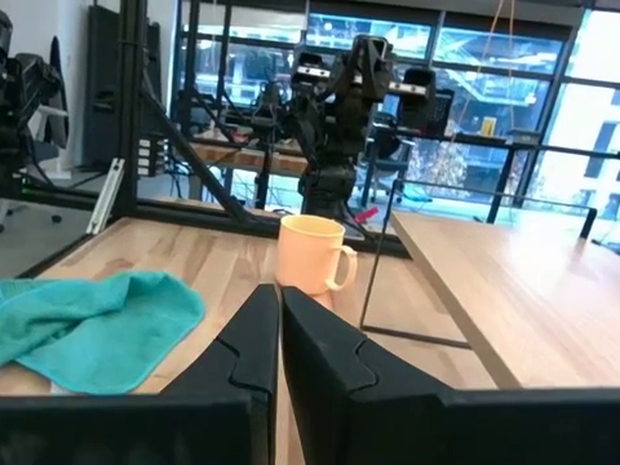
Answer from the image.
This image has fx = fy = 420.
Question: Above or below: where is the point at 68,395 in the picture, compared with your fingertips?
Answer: Below

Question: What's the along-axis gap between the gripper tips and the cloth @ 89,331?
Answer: About 24.7 cm

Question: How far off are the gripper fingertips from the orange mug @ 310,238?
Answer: About 43.1 cm

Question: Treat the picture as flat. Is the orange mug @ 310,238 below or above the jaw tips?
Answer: Above

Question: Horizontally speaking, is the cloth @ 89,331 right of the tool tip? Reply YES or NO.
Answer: NO

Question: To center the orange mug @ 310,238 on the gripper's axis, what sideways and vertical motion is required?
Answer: 6.8 cm right, 14.2 cm down

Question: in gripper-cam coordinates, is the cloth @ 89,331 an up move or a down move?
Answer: Down

